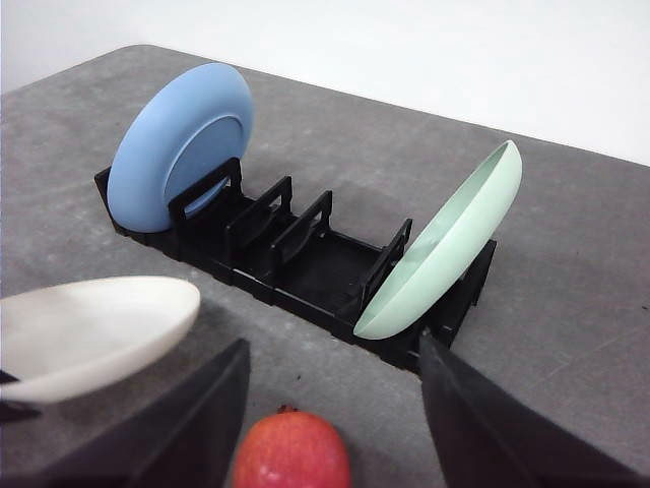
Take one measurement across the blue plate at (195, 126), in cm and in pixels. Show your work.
Actual size ≈ 17.9 cm
Edges: (110, 211), (244, 81)
Apparent size = √((244 − 110)² + (211 − 81)²) = 187 px
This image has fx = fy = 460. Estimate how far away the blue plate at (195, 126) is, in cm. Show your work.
Depth = focal length × actual size ÷ apparent size = 460 × 17.9 ÷ 187 = 44.0 cm
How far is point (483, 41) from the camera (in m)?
0.668
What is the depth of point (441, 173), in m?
0.634
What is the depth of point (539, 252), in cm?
51.9
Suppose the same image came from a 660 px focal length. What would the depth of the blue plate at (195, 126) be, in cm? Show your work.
Depth = focal length × actual size ÷ apparent size = 660 × 17.9 ÷ 187 = 63.2 cm
